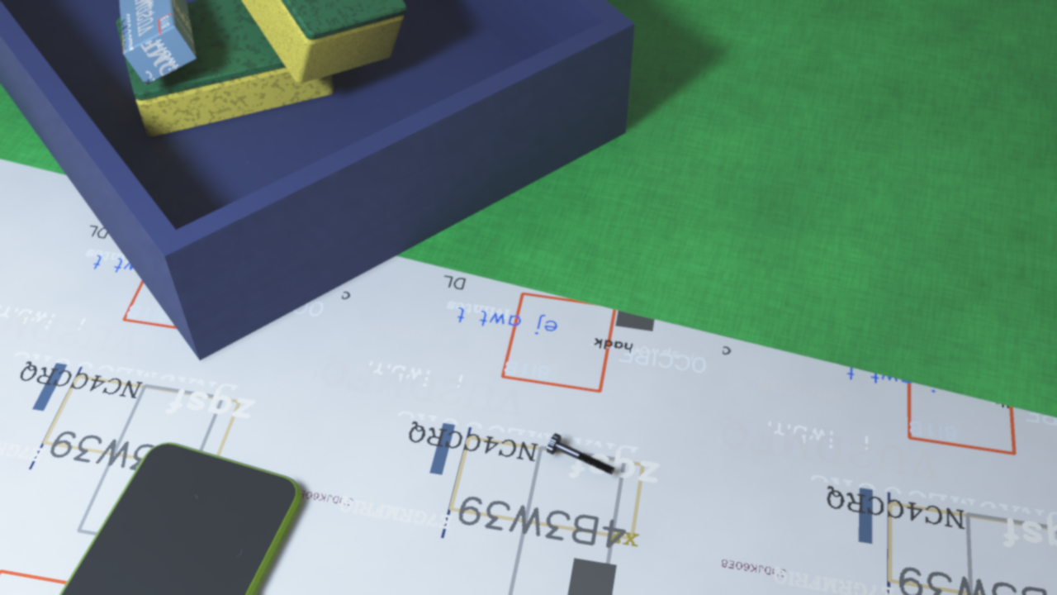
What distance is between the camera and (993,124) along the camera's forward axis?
70.1cm

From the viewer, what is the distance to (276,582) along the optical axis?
20.78 inches

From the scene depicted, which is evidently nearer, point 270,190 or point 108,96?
point 270,190

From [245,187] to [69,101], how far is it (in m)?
0.101

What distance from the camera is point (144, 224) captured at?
1.811 feet

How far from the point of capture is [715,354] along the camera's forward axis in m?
0.602

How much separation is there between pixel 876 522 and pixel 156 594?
0.995 feet

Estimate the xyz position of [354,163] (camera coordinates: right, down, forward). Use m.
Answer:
(-0.079, -0.061, 0.577)

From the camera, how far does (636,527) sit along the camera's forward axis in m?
0.544

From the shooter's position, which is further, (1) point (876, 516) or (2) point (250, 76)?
(2) point (250, 76)

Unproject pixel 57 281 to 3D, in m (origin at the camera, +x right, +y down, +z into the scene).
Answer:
(-0.234, -0.008, 0.631)

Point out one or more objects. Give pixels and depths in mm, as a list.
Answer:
- bolt (576,454): 560 mm

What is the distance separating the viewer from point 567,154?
67.6 cm

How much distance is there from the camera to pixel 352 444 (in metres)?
0.571

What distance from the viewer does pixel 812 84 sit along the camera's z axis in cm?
72.2

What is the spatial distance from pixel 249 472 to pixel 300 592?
0.059m

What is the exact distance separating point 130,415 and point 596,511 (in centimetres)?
21.8

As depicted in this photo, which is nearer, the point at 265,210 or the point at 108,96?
the point at 265,210
